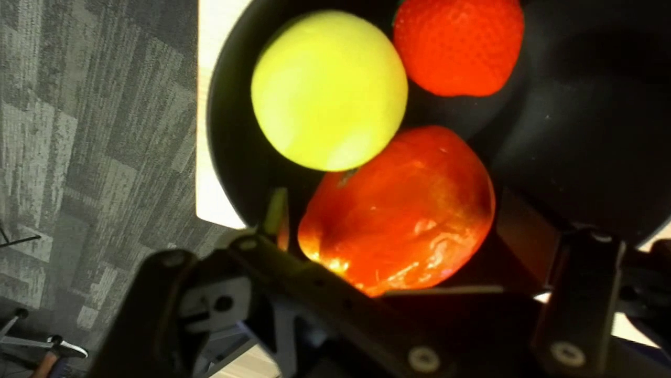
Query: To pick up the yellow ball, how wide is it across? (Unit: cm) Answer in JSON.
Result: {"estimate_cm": 5.6}
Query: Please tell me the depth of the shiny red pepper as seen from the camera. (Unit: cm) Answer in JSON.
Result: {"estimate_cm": 14.2}
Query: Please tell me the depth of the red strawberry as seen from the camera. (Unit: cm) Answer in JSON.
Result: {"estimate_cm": 13.0}
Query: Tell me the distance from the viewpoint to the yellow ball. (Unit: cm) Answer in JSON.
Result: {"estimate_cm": 12.7}
